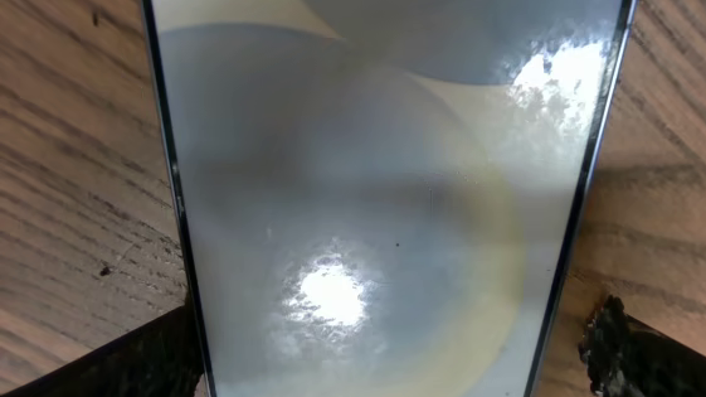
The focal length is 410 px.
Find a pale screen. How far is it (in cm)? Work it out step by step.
Position in the image: (378, 184)
Edge pixels: (173, 184), (589, 184)
Apparent span = 589 − 173 = 416 px
Physical span ≈ 8.4 cm
Distance from the camera = focal length × physical span ÷ apparent span = 410 × 8.4 ÷ 416 = 8.3 cm
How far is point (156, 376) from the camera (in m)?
0.08
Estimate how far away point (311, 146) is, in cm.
7.8
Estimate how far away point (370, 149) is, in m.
0.08
